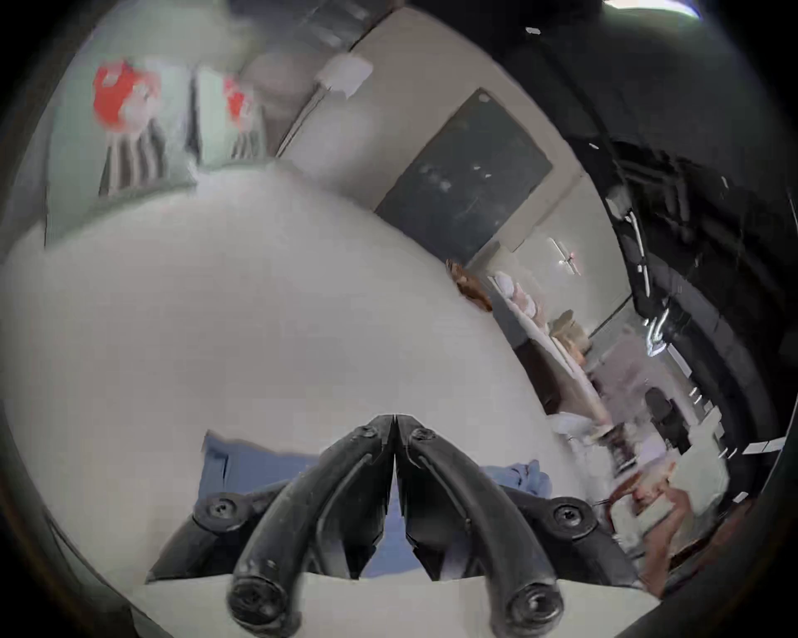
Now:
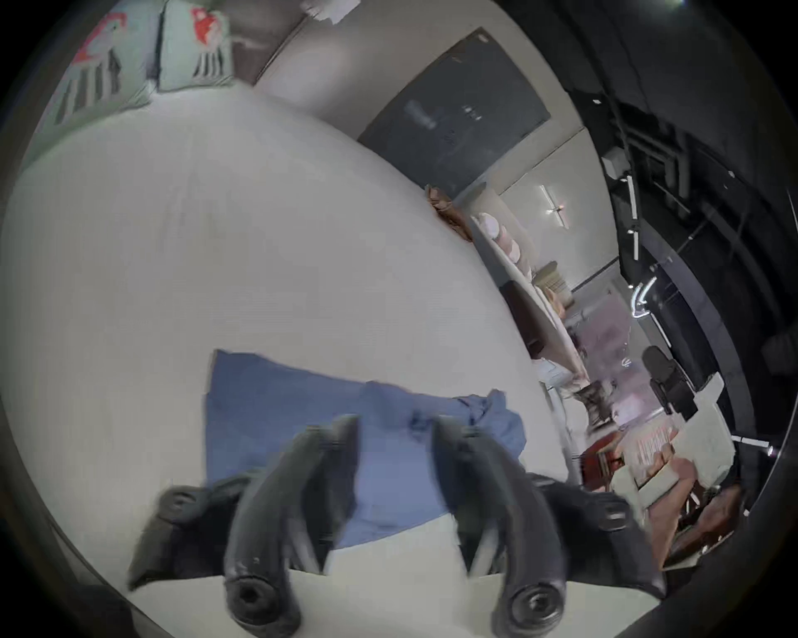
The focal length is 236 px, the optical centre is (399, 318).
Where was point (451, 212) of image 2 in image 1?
[472, 286]
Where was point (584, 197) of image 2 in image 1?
[592, 242]
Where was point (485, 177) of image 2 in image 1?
[498, 236]
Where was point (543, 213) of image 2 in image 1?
[555, 265]
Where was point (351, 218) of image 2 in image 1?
[396, 319]
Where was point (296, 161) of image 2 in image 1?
[342, 260]
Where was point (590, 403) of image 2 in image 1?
[614, 446]
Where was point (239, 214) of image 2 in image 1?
[314, 332]
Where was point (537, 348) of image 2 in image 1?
[553, 404]
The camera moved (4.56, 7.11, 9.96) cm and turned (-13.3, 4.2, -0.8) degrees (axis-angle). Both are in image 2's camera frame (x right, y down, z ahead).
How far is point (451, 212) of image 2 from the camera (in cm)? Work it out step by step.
Same point in image 1: (472, 286)
Lens distortion: too large to triangulate
Depth ~ 101.2 cm
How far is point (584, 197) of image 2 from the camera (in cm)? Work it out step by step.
Same point in image 1: (592, 242)
Lens distortion: too large to triangulate
Depth ~ 281.1 cm
